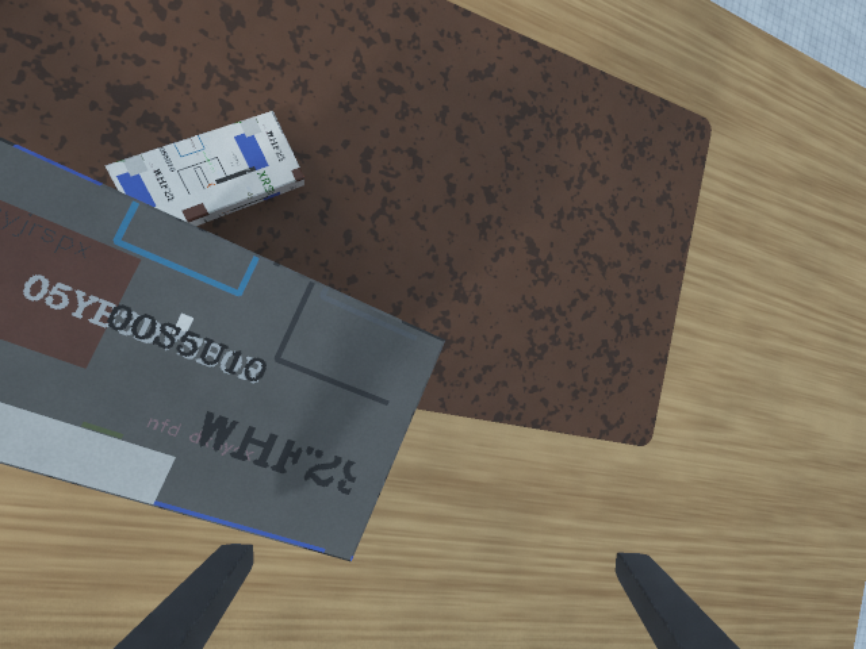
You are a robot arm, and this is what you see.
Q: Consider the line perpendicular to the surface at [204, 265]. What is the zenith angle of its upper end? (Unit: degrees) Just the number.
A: 0
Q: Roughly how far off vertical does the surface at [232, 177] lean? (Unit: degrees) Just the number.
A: 90
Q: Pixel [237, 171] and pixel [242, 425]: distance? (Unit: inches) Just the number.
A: 8.3
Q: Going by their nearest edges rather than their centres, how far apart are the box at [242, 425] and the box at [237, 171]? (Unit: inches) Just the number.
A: 0.3
